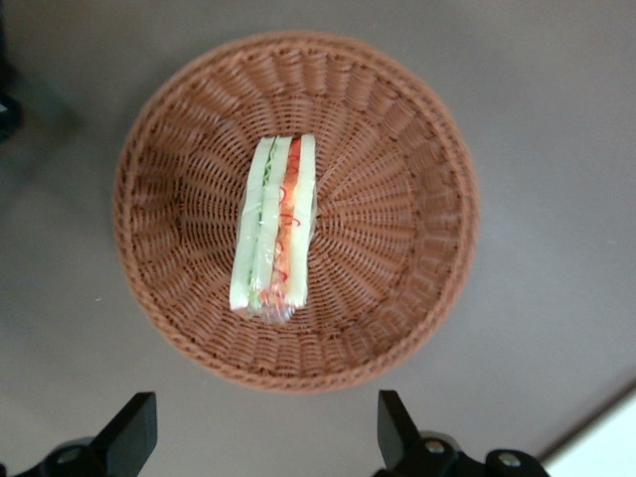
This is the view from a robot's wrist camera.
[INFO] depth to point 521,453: 9.8 cm
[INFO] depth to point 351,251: 35.3 cm
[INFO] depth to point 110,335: 38.3 cm
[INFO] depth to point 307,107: 32.9 cm
